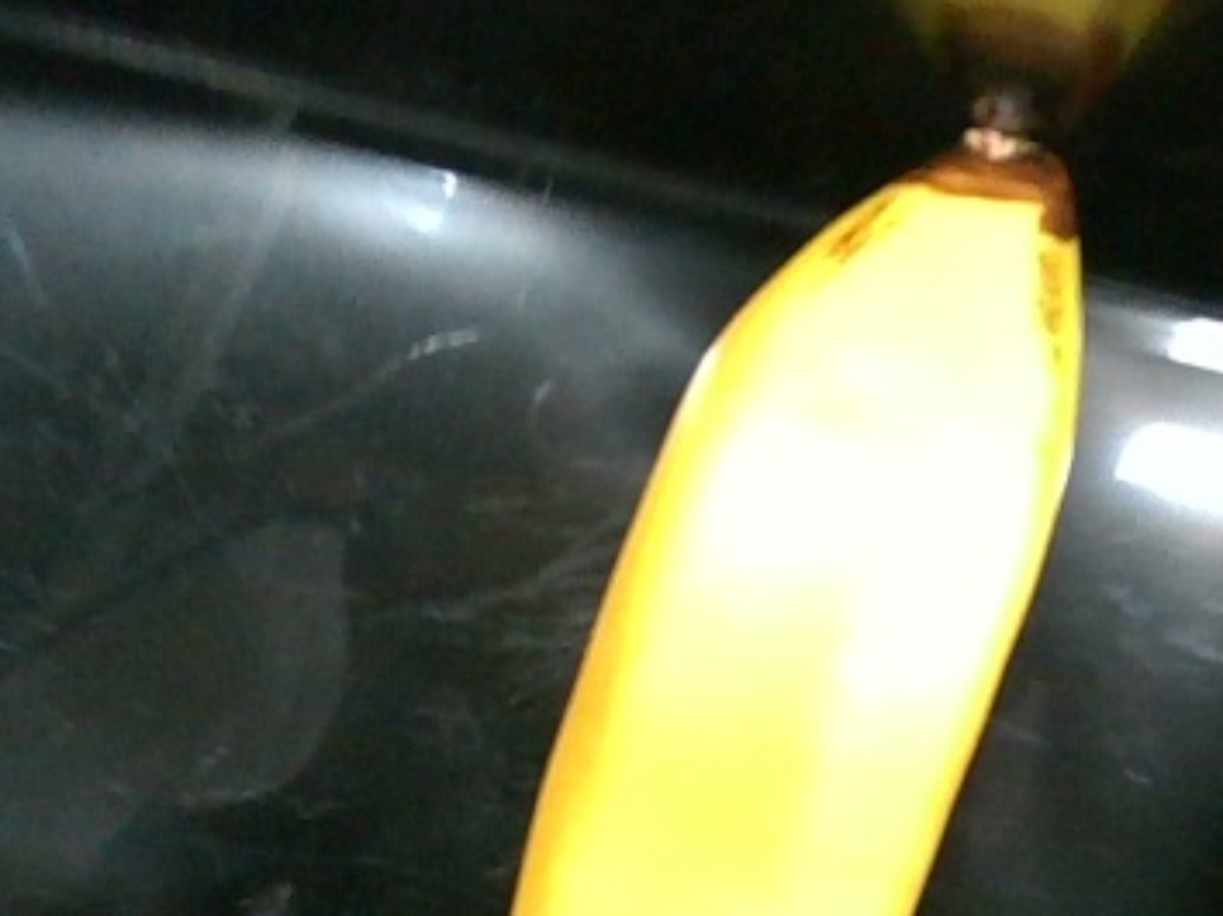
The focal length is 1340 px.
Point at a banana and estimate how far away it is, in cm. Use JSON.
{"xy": [813, 696], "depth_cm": 10.8}
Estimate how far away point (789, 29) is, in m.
0.11
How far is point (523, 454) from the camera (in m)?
0.17
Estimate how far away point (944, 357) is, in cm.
10.6
